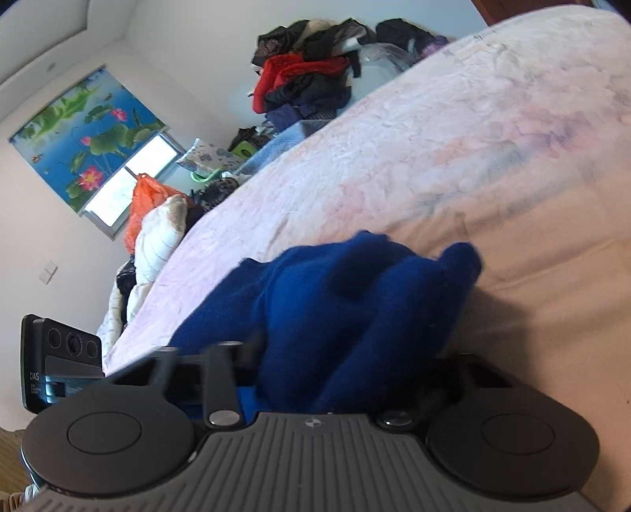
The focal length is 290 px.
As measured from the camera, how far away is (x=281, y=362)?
0.297 feet

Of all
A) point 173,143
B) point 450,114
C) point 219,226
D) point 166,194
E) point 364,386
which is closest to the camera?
point 364,386

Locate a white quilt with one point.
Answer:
(157,224)

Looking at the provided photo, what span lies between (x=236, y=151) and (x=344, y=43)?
149.1 cm

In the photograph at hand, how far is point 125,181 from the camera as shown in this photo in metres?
2.196

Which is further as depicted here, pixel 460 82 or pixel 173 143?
pixel 173 143

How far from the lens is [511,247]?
119 millimetres

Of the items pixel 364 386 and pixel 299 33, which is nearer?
pixel 364 386

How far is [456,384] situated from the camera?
7.0 cm

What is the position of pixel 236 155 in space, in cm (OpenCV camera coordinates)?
(-70.0, -98.2, 250.9)

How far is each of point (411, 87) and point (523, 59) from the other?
20.3 cm

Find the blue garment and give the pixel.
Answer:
[347, 295]

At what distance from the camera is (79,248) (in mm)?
1838

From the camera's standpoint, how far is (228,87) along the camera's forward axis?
2.428m

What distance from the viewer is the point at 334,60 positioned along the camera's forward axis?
150.8 centimetres

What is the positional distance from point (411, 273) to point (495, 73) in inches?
12.02

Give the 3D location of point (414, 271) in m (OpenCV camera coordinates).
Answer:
(0.031, 0.003, 0.087)

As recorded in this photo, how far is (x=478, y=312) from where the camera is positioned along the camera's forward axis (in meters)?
0.114

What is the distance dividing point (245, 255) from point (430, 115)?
0.958ft
